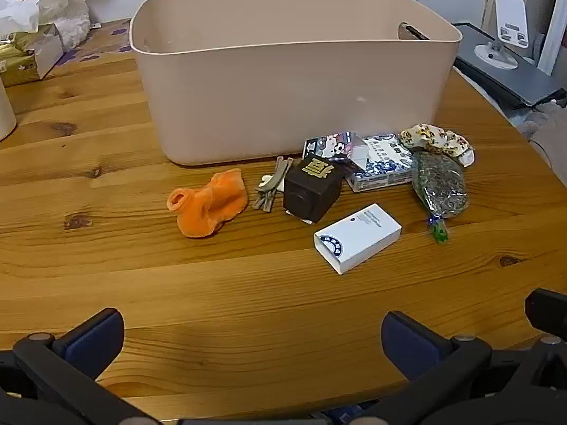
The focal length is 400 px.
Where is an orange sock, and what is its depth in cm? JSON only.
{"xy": [202, 211], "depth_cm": 28.8}
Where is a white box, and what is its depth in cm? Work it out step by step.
Location: (351, 239)
Endpoints: (346, 217), (370, 256)
Size in the image = √((370 − 346)² + (256 − 217)²) = 46 px
Real size ≈ 3.5 cm
Distance = focal length × real size / size in the image = 400 × 3.5 / 46 = 30.4 cm
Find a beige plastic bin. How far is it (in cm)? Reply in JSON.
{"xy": [248, 71], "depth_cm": 27.6}
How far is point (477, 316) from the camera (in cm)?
24.4
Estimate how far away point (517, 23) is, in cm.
55.9
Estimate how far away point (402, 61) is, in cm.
29.0
